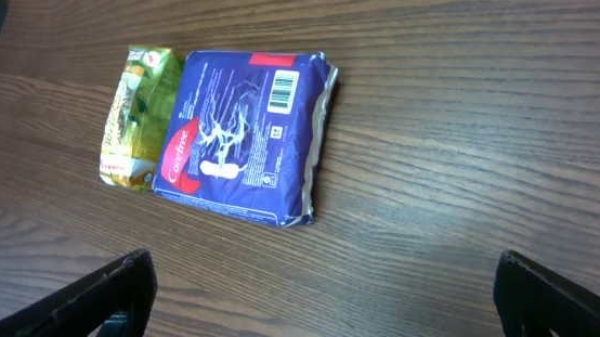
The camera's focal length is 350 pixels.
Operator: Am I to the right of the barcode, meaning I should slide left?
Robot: Yes
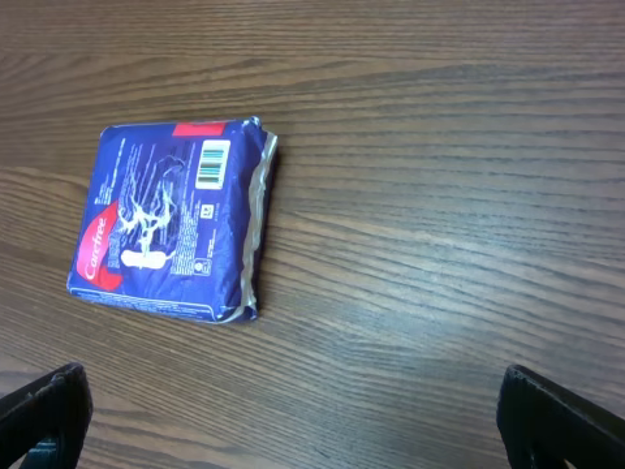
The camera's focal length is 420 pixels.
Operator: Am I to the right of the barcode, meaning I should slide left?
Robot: Yes
